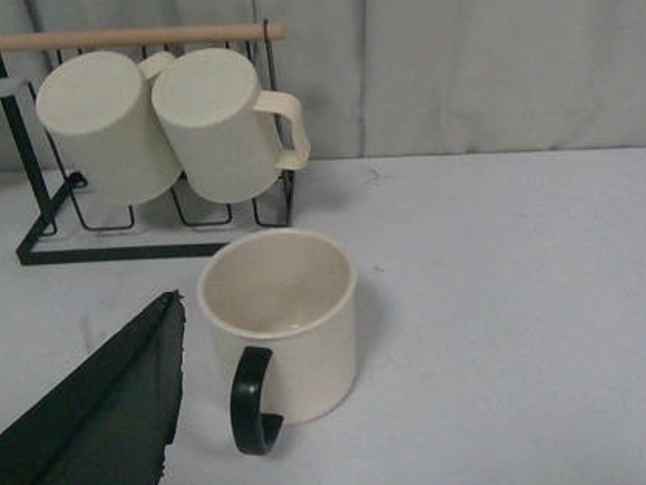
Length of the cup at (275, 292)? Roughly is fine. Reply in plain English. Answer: around 0.12 m
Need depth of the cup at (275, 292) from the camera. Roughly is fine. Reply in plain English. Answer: About 0.44 m from the camera.
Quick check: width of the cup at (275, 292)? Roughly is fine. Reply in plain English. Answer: Looks like 0.08 m.
